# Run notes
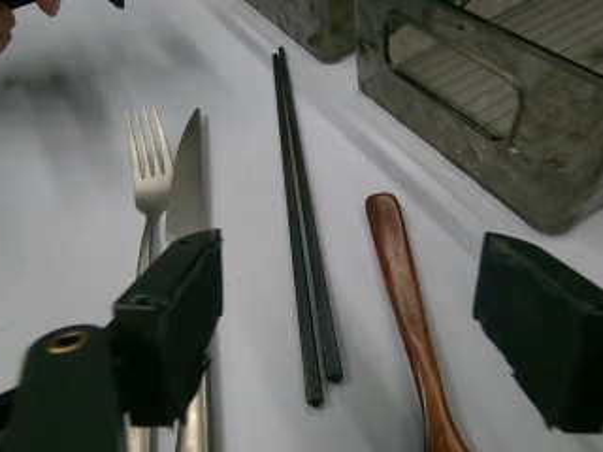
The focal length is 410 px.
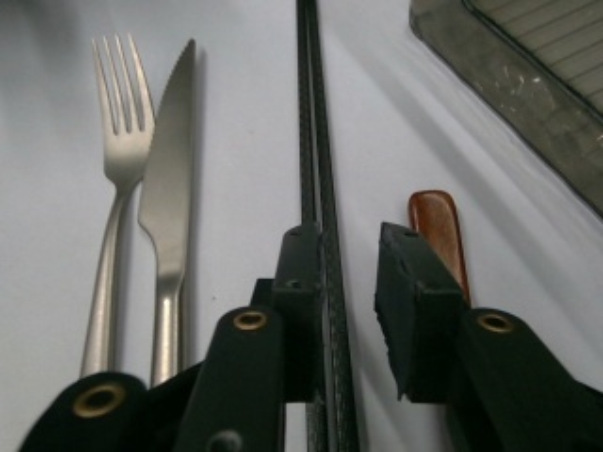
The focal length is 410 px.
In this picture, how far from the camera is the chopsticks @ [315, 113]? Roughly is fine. Approx. 17cm.
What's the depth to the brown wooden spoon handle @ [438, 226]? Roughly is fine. Approx. 14cm.
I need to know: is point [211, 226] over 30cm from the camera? No.
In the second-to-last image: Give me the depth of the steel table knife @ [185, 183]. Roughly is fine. Approx. 23cm.
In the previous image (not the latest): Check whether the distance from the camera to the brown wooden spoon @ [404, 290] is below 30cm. Yes.
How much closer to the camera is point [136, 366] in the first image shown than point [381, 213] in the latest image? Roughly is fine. 8cm.
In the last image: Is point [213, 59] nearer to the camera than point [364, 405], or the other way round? Point [364, 405].
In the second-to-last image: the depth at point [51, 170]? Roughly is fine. Approx. 26cm.
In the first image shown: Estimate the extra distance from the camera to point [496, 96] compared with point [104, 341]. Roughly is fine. Approx. 17cm.
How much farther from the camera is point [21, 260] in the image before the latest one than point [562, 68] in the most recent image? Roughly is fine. 5cm.
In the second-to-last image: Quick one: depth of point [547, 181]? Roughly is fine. Approx. 16cm.
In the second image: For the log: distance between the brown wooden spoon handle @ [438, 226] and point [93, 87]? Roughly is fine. Approx. 18cm.
